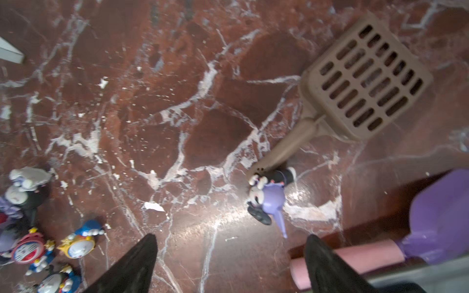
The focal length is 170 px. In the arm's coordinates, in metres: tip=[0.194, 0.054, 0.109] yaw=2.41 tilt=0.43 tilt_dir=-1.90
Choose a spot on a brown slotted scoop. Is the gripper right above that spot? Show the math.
Brown slotted scoop: pixel (363, 79)
Where the gripper would land: (241, 186)
Error right in the image: about 0.112 m
Error up in the image: about 0.104 m
Image right, in the arm's axes = (cos(yaw), sin(yaw)) = (cos(2.41), sin(2.41)) = (-0.744, 0.668)
Image up, in the arm's axes = (-sin(yaw), cos(yaw)) = (-0.668, -0.744)
Move = error right * image right + error up * image up = 0.112 * (-0.744, 0.668) + 0.104 * (-0.668, -0.744) = (-0.153, -0.003) m
Target = tip + move = (0.194, 0.054) + (-0.153, -0.003) = (0.041, 0.051) m
Distance to move = sqrt((-0.153)^2 + (-0.003)^2) = 0.153 m
Lined up (within 0.02 m)? 0.153 >= 0.02, so no
